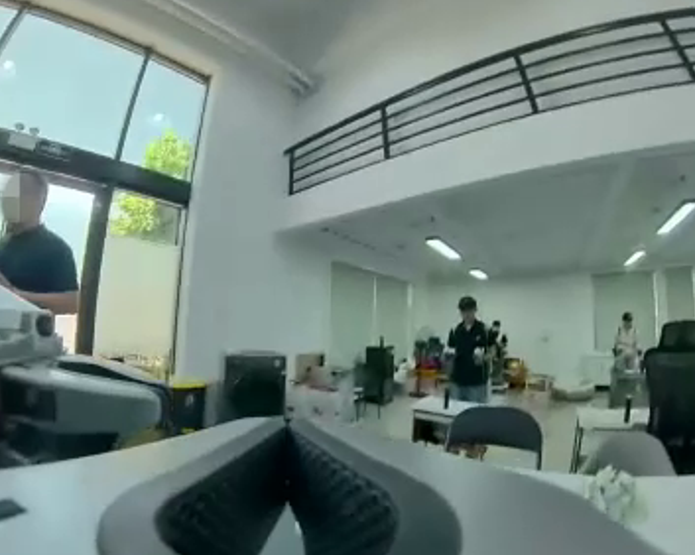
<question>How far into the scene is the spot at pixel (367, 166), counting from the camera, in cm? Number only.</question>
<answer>327.5</answer>
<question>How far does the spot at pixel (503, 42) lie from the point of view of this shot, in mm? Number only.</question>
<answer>2540</answer>
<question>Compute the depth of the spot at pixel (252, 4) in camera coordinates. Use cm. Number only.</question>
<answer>343.0</answer>
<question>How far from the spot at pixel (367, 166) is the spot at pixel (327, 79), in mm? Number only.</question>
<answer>2012</answer>
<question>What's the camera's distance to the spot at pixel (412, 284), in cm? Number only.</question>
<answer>737.5</answer>
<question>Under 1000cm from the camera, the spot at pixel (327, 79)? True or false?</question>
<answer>true</answer>
